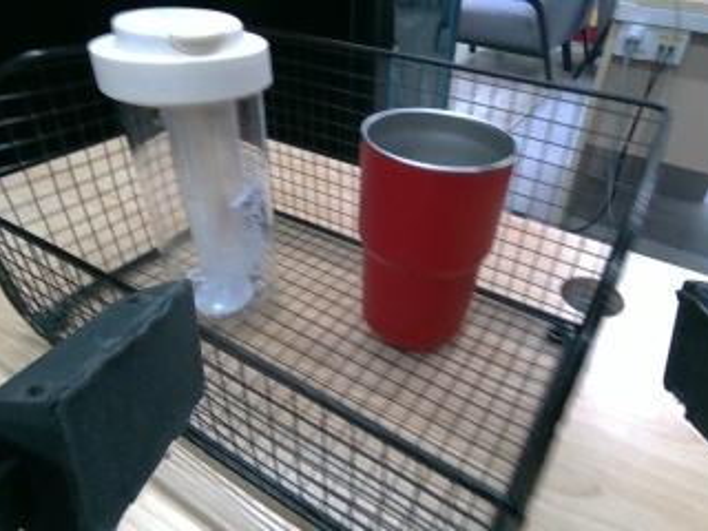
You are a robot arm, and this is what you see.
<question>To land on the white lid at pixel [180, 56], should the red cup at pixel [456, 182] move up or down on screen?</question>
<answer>up</answer>
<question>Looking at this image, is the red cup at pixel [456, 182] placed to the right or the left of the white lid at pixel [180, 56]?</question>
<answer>right</answer>
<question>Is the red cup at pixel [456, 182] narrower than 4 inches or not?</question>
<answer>Yes.</answer>
